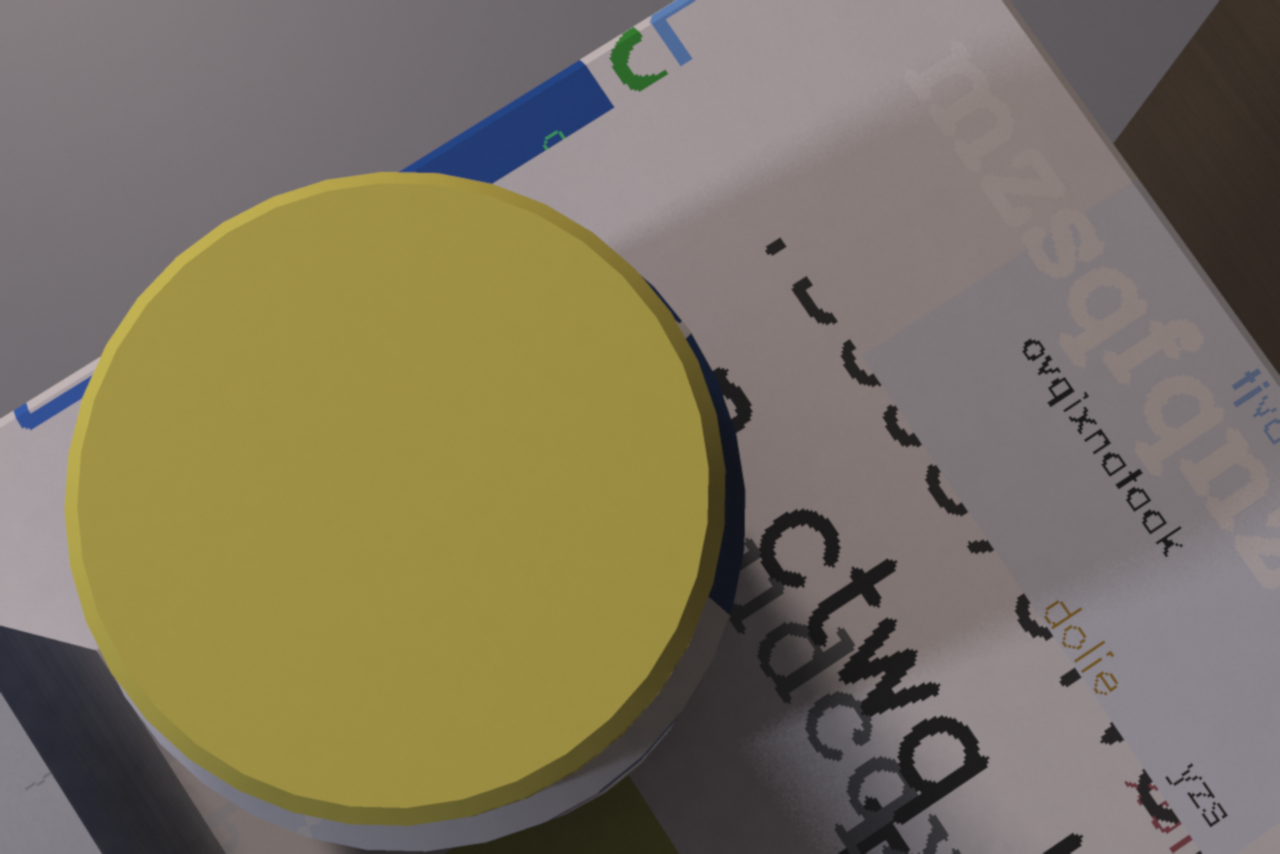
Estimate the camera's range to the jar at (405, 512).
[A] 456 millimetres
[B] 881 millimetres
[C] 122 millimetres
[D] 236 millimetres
[D] 236 millimetres
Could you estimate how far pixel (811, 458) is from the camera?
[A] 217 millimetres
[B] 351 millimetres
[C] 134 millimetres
[B] 351 millimetres
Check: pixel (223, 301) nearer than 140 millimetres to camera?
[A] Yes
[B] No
[B] No
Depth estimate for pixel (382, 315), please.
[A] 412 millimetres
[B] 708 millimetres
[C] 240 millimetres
[C] 240 millimetres
